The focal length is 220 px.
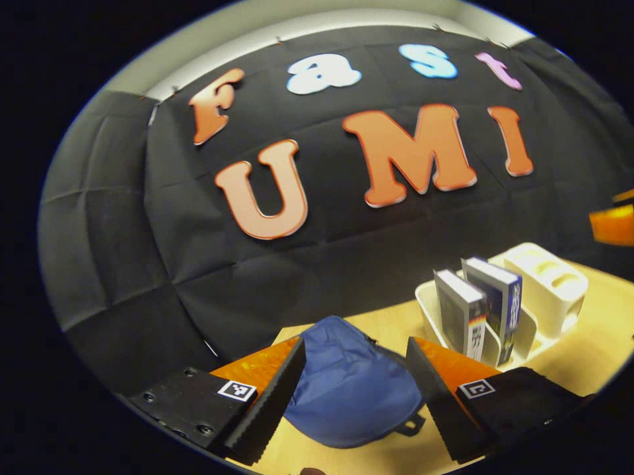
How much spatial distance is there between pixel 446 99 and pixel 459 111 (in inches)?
2.59

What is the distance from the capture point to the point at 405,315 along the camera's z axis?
0.618m

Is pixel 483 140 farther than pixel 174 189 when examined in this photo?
No

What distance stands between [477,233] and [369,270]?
1.351 ft

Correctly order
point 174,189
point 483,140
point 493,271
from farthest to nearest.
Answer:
point 174,189, point 483,140, point 493,271

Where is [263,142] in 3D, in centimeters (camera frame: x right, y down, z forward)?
(-17.9, -33.8, 59.3)

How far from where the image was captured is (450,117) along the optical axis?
0.482m

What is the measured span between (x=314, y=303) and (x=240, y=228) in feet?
1.259

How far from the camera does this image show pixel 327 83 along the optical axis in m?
0.527

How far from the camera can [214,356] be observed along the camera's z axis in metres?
0.673

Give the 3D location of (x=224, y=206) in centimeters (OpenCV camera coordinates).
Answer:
(-31.6, -11.8, 65.9)

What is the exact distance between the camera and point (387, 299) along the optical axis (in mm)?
684

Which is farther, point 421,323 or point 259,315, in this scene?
point 259,315

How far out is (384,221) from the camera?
59.2cm

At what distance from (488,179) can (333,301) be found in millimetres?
734

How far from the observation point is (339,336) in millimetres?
487

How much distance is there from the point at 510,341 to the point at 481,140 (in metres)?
0.695

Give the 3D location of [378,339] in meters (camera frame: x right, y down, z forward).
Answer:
(0.174, 0.351, 0.548)

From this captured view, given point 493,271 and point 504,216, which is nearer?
point 493,271

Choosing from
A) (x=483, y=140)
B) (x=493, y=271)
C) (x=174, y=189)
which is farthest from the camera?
(x=174, y=189)

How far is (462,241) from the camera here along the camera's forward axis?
0.585 metres

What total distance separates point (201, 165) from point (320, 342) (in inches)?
29.24

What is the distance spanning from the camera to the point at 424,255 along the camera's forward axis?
61.8 cm
